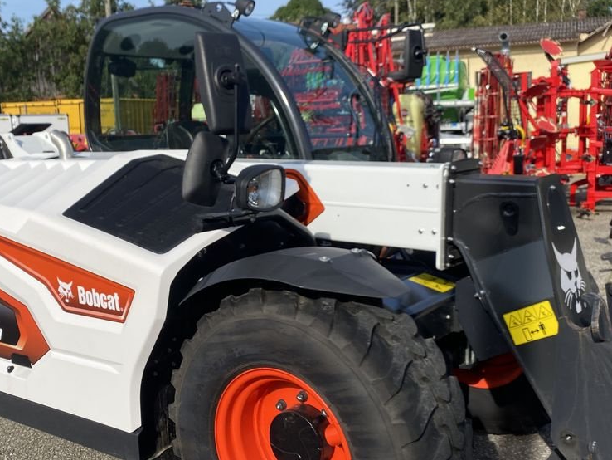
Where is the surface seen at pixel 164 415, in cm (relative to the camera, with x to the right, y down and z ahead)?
(-53, 70, 269)

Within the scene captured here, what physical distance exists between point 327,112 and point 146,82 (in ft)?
3.38

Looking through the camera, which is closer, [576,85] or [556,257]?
[556,257]

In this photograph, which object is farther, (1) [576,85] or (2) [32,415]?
(1) [576,85]

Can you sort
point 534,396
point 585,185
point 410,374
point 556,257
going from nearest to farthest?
1. point 410,374
2. point 556,257
3. point 534,396
4. point 585,185

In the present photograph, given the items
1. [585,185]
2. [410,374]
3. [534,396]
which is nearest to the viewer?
[410,374]

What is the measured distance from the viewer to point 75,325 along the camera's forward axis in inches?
106

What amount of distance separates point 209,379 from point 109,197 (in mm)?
868

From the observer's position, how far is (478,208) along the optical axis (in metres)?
2.69

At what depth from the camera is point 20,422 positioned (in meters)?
2.97

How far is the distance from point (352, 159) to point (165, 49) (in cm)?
119

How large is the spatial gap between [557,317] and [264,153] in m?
1.67

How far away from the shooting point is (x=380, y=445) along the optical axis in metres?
2.13

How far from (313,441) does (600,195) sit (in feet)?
28.0

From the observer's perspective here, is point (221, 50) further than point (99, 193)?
No

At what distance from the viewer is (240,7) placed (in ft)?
12.8

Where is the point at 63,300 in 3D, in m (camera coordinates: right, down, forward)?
(-0.92, 0.27, 2.72)

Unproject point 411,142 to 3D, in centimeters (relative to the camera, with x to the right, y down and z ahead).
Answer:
(147, -122, 1038)

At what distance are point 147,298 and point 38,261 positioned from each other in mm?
583

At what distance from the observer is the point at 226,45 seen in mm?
2223

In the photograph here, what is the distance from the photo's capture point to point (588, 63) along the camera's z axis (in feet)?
68.1

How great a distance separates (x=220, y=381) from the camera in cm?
239

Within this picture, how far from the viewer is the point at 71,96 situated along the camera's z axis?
21.2 metres
